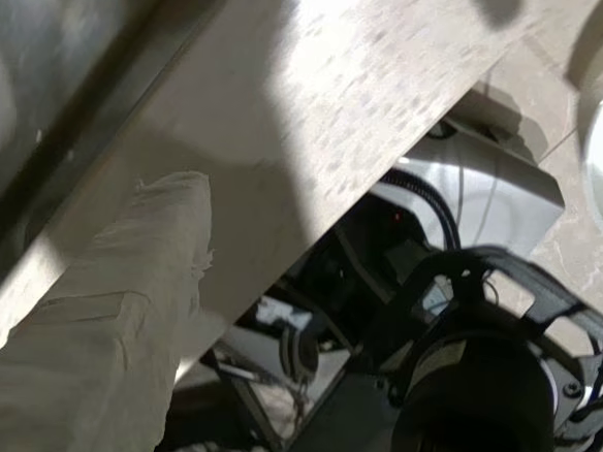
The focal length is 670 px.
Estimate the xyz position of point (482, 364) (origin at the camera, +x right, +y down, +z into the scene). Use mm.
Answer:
(101, 77, 358)

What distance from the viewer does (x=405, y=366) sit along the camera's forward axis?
0.428 meters

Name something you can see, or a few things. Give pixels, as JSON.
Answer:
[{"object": "counter", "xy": [359, 31]}]

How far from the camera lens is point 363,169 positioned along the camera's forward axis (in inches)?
11.24

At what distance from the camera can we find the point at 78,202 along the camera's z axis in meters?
0.300

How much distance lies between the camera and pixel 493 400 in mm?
339

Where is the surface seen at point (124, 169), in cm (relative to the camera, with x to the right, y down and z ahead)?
(-7.3, -2.3, 29.2)

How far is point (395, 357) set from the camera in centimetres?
43.4

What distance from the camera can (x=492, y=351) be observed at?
1.203 feet

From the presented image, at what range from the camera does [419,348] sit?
0.415 meters

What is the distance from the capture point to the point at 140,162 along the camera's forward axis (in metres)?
0.290
